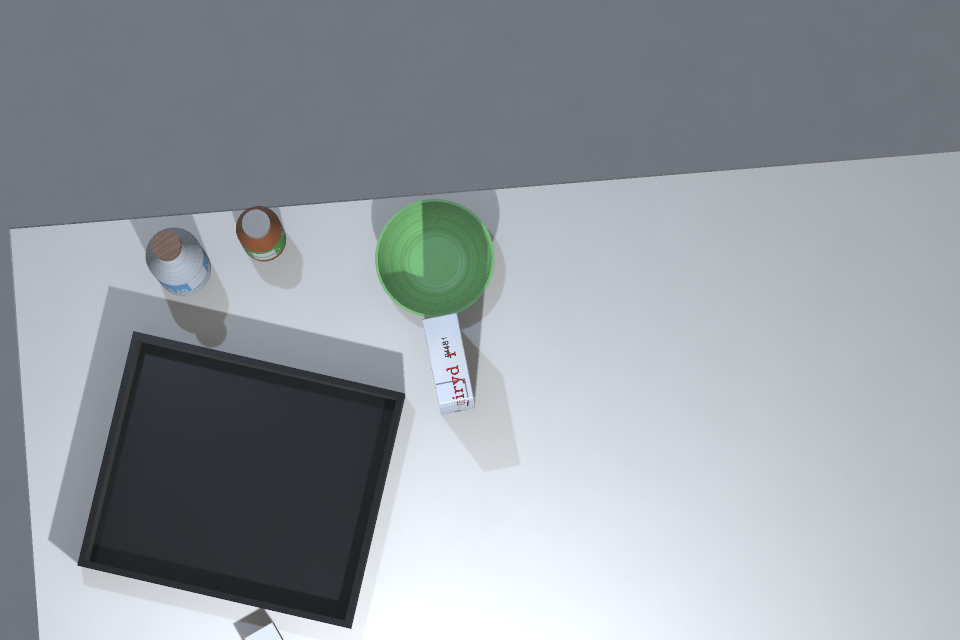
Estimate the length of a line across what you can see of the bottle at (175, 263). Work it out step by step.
Actual size: about 5.8 cm
Endpoints: (157, 279), (199, 244)
Size in pixels = sqrt((199 - 157)^2 + (279 - 244)^2) = 55 px
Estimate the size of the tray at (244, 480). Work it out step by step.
Actual size: about 30.4 cm
Endpoints: (105, 448), (378, 511)
Size in pixels = sqrt((378 - 105)^2 + (511 - 448)^2) = 280 px
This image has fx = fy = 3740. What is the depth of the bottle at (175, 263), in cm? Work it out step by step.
Distance from the camera = focal length * actual size / size in pixels = 3740 * 5.8 / 55 = 394.4 cm
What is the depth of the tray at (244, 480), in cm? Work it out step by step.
Distance from the camera = focal length * actual size / size in pixels = 3740 * 30.4 / 280 = 406.1 cm
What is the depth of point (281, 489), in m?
4.097
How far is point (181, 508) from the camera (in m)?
4.096
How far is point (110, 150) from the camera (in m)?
5.045
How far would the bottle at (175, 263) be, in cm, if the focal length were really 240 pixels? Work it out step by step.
Distance from the camera = focal length * actual size / size in pixels = 240 * 5.8 / 55 = 25.3 cm
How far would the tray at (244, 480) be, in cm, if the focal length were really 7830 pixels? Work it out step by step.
Distance from the camera = focal length * actual size / size in pixels = 7830 * 30.4 / 280 = 850.1 cm
